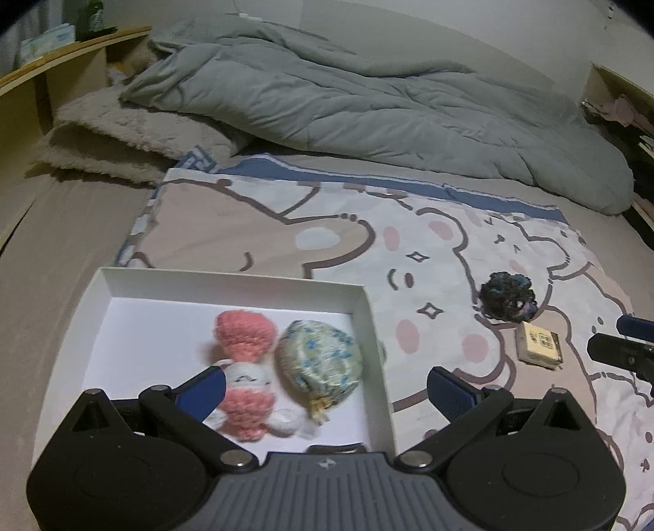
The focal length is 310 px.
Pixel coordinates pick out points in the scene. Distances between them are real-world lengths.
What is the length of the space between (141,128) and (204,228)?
0.278 metres

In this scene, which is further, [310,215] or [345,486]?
[310,215]

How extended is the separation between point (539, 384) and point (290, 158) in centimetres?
62.7

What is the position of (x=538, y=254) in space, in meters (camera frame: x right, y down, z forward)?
(0.433, -0.091, 0.511)

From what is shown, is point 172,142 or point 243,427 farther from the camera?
point 172,142

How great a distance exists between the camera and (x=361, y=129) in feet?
1.986

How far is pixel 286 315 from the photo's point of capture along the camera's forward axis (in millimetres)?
347

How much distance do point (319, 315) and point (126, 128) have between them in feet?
1.648

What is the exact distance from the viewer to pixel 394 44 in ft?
2.591

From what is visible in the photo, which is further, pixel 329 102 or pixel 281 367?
pixel 329 102

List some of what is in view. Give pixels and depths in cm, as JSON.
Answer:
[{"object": "pink doll", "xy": [245, 367], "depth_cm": 24.6}, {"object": "white box", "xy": [370, 322], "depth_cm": 31.7}, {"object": "bear blanket", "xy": [429, 261], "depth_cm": 43.8}, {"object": "floral pouch", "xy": [319, 361], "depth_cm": 28.3}, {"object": "small tan block", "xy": [539, 347], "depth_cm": 33.5}, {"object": "dark pom-pom", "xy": [509, 300], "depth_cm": 37.7}]

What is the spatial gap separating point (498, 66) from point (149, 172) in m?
1.274

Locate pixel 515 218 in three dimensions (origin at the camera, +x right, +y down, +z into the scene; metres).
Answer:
(0.417, -0.177, 0.565)

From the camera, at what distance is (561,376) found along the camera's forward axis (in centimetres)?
33.7

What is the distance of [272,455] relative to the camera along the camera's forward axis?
6.2cm

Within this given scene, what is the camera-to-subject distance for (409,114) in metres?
0.644

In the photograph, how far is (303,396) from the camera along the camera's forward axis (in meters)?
0.290

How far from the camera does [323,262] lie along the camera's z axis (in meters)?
0.414
